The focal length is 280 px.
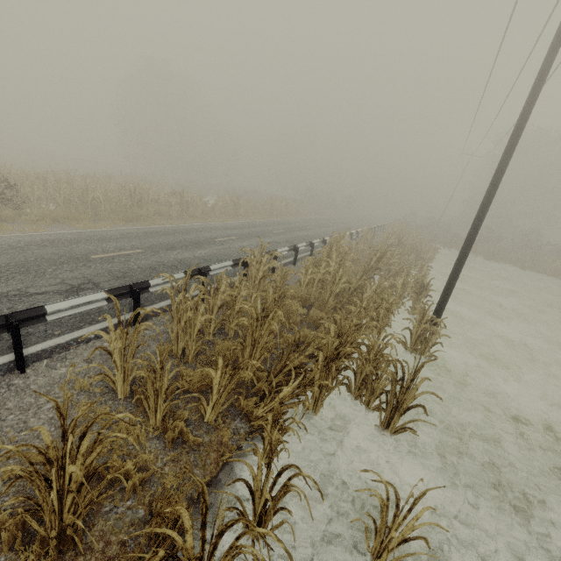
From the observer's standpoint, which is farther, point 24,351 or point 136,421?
point 24,351

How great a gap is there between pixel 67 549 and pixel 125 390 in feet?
6.33

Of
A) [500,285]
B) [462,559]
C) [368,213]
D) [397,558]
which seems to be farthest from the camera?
[368,213]

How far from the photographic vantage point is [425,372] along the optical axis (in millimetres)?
7641

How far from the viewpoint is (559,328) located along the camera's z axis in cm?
1407

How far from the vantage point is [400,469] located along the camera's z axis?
4.69m

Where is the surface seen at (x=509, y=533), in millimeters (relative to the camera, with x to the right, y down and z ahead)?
(3323, 3666, 4066)

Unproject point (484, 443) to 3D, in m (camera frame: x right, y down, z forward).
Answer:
(4.09, 3.26, 5.62)

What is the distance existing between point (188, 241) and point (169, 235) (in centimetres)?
123

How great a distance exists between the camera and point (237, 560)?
3162 millimetres

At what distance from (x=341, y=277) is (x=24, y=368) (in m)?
7.02

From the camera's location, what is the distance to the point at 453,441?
550cm

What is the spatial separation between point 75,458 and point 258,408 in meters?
2.36

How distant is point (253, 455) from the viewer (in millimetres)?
4227

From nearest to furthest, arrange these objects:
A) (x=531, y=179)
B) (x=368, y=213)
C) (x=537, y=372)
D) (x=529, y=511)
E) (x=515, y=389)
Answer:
(x=529, y=511) → (x=515, y=389) → (x=537, y=372) → (x=531, y=179) → (x=368, y=213)

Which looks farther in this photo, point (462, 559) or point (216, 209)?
point (216, 209)

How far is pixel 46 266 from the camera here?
24.9 feet

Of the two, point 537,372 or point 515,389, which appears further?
point 537,372

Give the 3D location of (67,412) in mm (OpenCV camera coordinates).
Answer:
(-1565, 967, 2057)
